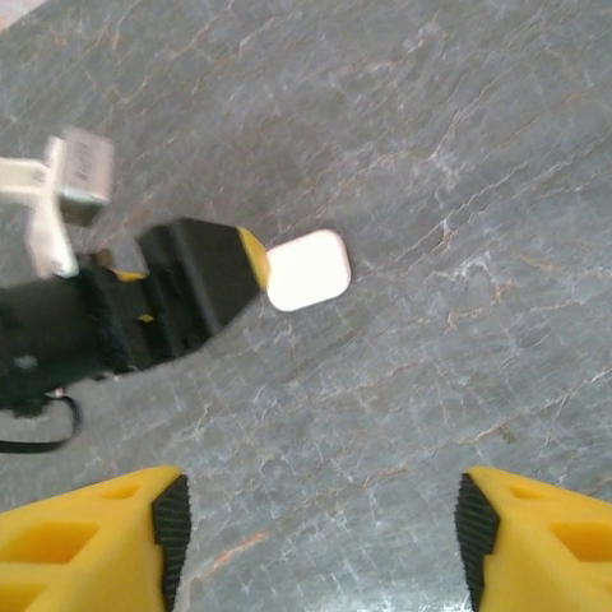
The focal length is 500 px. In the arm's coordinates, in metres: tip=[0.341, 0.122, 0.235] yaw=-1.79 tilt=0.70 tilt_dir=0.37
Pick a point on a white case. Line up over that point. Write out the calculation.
White case: at (309, 269)
Spot straight below the gripper: (481, 400)
Offset right in the image: about -0.099 m
Offset up in the image: about 0.081 m
Image right, in the arm's axes = (cos(yaw), sin(yaw)) = (cos(-1.79), sin(-1.79)) = (-0.217, -0.976)
Image up, in the arm's axes = (-sin(yaw), cos(yaw)) = (0.976, -0.217)
Move = offset right * image right + offset up * image up = -0.099 * (-0.217, -0.976) + 0.081 * (0.976, -0.217) = (0.101, 0.079) m
Goal = tip + move = (0.341, 0.122) + (0.101, 0.079) = (0.442, 0.201) m
Distance to move = sqrt(0.101^2 + 0.079^2) = 0.128 m
Lined up to begin with (within 0.02 m)? 0.128 >= 0.02, so no
